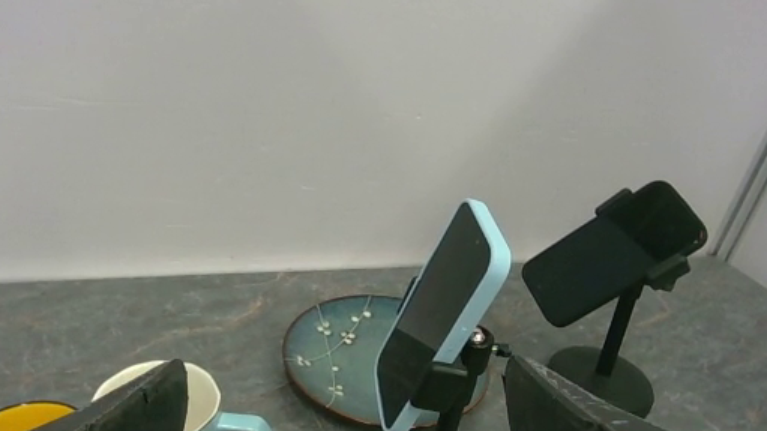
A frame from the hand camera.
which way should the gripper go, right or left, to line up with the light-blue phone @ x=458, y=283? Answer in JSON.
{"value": "right"}
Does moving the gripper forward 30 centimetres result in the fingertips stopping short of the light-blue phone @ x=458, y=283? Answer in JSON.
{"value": false}
